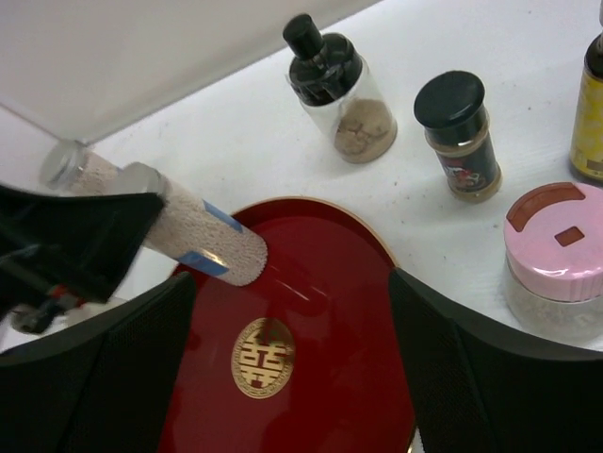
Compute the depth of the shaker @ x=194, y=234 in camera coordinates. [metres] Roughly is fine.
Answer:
0.30
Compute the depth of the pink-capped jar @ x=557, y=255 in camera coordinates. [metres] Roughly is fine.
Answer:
0.16
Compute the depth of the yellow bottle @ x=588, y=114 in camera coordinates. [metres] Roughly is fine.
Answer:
0.21
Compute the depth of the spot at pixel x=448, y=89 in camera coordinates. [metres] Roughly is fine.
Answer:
0.22
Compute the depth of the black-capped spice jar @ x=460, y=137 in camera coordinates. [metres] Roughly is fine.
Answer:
0.23
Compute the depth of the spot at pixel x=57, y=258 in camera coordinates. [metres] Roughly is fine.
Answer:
0.19
